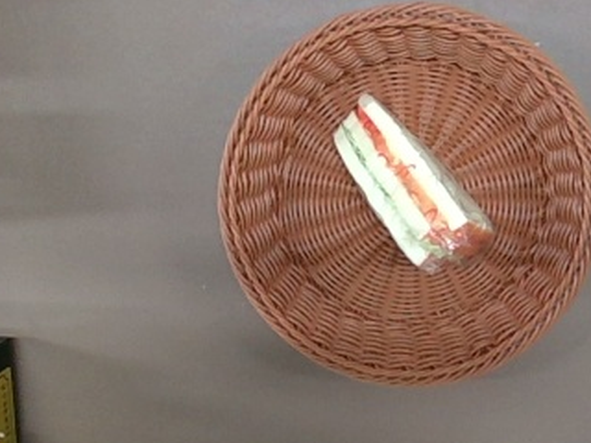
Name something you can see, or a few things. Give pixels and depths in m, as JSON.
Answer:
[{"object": "sandwich", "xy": [414, 181], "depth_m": 0.489}, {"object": "basket", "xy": [283, 283], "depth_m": 0.588}]

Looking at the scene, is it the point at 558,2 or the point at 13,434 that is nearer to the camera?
the point at 558,2

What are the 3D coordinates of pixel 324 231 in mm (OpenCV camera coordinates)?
(25, 9, 596)

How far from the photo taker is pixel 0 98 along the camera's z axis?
0.634m

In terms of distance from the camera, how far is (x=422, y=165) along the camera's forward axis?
491mm

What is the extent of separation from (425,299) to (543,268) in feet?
0.331

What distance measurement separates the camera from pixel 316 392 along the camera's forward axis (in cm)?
63.3

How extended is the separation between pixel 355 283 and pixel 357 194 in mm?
75

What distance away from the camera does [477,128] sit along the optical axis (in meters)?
0.559

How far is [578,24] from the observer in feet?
1.806

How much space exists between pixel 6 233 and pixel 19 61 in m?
0.145

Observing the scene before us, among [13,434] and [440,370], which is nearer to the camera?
[440,370]

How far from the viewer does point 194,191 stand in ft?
2.037

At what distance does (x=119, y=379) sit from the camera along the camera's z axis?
65.9 cm

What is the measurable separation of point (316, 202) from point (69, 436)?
31.7 centimetres

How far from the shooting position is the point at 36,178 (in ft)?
2.100

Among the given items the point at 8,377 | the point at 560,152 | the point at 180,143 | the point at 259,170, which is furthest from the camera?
the point at 8,377

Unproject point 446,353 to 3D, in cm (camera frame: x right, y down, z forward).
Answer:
(12.3, 10.7, 56.8)
